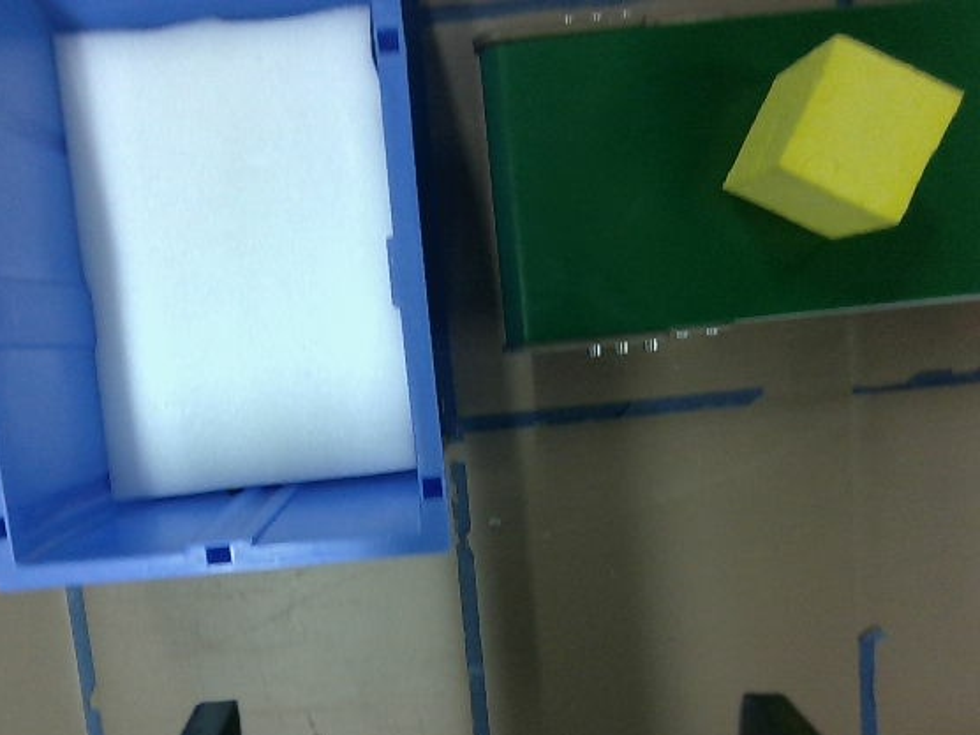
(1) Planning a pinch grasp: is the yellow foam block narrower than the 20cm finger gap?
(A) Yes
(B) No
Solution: A
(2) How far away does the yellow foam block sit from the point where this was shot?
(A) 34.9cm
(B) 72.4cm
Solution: A
